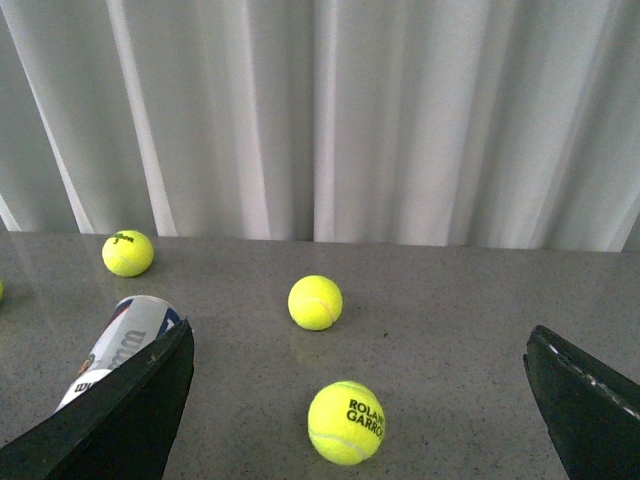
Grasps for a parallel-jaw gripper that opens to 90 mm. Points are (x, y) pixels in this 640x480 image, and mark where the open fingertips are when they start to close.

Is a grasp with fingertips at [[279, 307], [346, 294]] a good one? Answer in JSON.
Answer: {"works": true}

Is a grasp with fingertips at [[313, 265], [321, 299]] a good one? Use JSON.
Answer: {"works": false, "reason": "finger_hits_object"}

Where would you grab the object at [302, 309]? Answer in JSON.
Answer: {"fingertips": [[282, 306], [347, 303]]}

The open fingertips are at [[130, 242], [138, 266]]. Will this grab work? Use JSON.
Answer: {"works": true}

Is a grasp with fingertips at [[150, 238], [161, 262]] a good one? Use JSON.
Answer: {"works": false, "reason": "slips"}

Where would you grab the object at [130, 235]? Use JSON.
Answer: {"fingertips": [[97, 263], [158, 244]]}

